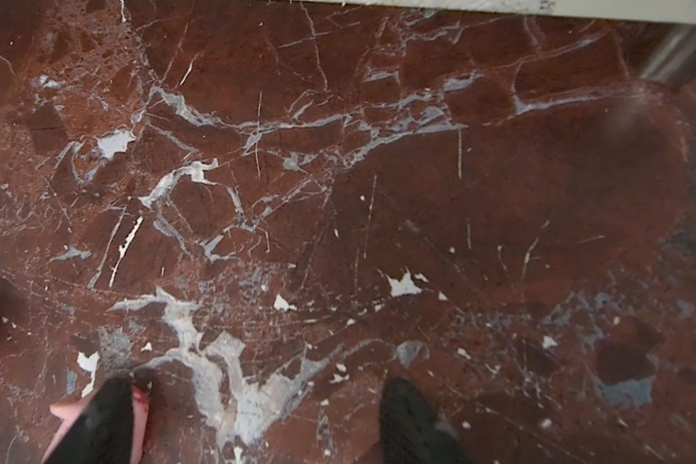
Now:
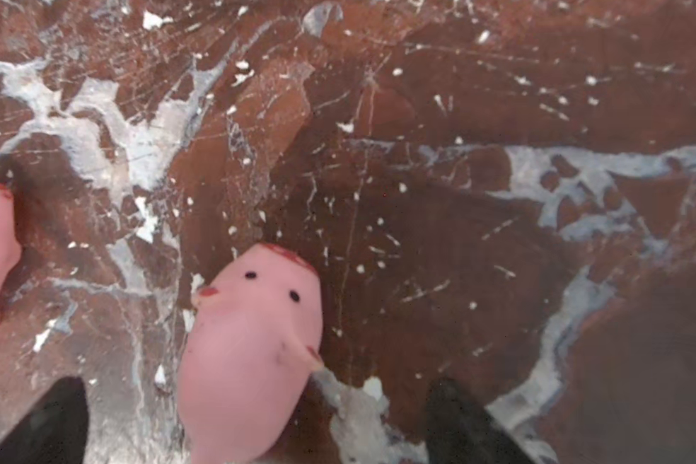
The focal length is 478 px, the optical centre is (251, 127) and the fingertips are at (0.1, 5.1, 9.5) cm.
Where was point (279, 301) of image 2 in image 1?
out of view
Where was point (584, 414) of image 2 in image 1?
out of view
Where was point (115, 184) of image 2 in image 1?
[223, 428]
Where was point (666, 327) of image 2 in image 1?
out of view
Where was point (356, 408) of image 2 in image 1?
out of view
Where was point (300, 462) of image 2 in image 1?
out of view
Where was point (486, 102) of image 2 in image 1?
out of view
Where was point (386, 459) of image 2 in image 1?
out of view
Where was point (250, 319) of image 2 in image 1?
out of view
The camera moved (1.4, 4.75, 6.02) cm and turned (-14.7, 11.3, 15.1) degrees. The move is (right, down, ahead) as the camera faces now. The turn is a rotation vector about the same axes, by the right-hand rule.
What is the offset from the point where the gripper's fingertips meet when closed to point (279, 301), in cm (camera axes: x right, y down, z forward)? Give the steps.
Match in image 1: out of view, so can't triangulate
Depth by eye ≈ 11.1 cm
Right of the camera ≈ 0.6 cm
Down from the camera ≈ 3.8 cm
Offset = (right, down, depth) − fingertips = (0.6, 3.8, 11.1) − (0.1, 5.1, 9.5) = (0.5, -1.3, 1.6) cm
If I closed now, would that point be between the fingertips? no
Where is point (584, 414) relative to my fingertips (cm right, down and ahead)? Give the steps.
Match in image 1: out of view, so can't triangulate
Depth by eye ≈ 12.0 cm
Right of the camera ≈ 8.4 cm
Down from the camera ≈ 6.7 cm
Offset = (right, down, depth) − fingertips = (8.4, 6.7, 12.0) − (0.1, 5.1, 9.5) = (8.3, 1.6, 2.5) cm
If I closed now, would that point be between the fingertips? no
